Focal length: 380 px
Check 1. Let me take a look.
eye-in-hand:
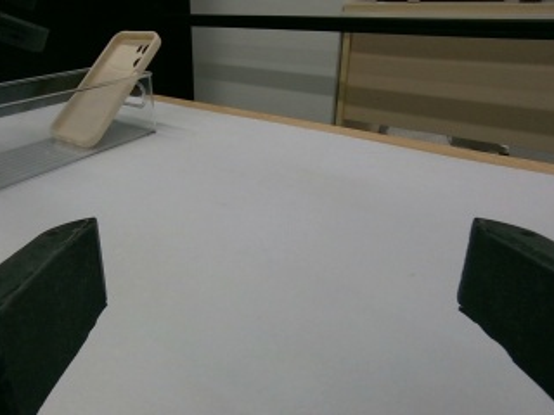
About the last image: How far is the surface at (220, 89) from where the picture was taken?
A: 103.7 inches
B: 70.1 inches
B: 70.1 inches
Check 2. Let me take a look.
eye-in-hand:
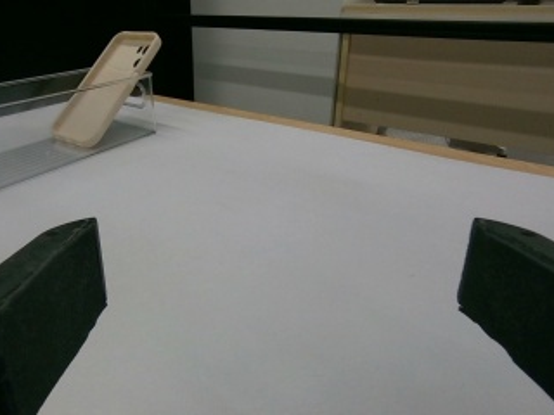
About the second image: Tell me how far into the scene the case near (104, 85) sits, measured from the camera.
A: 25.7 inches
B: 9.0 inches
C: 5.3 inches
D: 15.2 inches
D: 15.2 inches
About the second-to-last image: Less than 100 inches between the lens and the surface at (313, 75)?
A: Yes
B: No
A: Yes
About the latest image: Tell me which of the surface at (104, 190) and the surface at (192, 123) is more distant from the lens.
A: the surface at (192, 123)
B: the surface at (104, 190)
A: the surface at (192, 123)
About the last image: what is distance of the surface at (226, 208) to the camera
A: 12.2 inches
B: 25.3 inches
A: 12.2 inches
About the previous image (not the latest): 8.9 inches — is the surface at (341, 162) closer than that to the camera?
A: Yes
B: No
B: No
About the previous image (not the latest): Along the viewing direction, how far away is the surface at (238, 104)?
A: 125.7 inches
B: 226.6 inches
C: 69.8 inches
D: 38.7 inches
C: 69.8 inches
